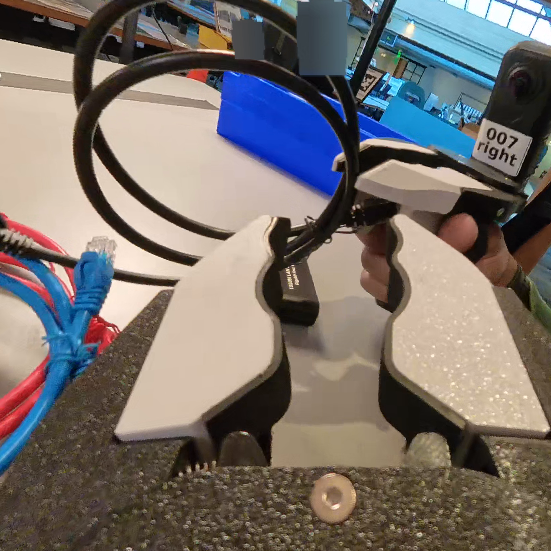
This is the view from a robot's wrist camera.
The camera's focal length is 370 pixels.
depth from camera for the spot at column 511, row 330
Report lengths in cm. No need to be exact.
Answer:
Roughly 7 cm.
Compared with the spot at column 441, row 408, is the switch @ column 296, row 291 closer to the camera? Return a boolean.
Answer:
false
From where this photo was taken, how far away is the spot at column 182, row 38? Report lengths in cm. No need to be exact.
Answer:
234 cm.
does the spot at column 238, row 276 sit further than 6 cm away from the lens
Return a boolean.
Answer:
true
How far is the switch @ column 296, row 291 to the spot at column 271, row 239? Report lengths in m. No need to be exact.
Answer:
About 0.15 m.
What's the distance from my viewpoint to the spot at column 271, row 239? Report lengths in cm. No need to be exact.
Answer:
Roughly 11 cm from the viewpoint.
